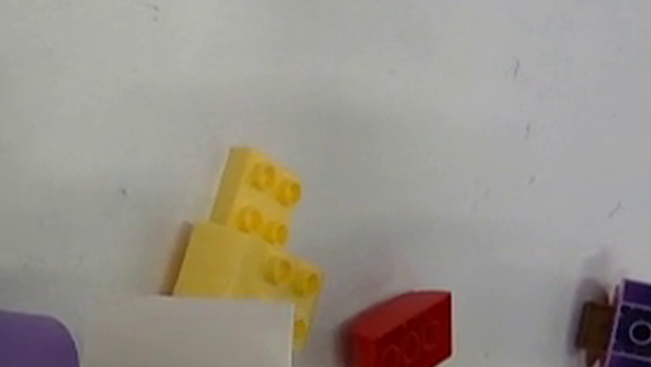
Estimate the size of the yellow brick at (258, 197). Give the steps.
Real span ~ 2.7 cm
Edges: (246, 231), (272, 160)
Span in the image = sqrt((272 - 246)**2 + (231 - 160)**2) = 76 px
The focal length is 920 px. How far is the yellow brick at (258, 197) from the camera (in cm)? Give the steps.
Depth = focal length * real span / span in the image = 920 * 2.7 / 76 = 32.7 cm
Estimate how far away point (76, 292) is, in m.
0.280
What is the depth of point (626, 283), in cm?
54.8
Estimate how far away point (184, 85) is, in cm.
30.0
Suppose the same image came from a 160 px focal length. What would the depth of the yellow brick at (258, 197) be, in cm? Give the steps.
Depth = focal length * real span / span in the image = 160 * 2.7 / 76 = 5.7 cm
